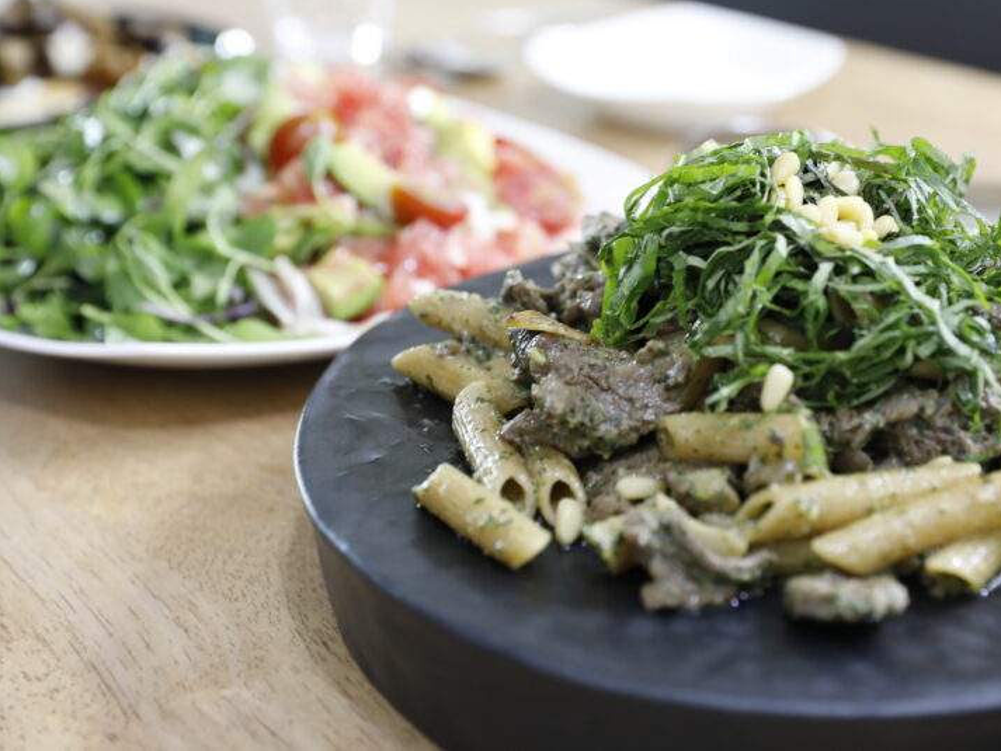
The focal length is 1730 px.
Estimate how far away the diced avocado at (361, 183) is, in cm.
68.6
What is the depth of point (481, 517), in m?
0.43
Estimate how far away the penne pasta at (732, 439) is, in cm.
44.3
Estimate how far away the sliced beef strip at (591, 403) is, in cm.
46.3
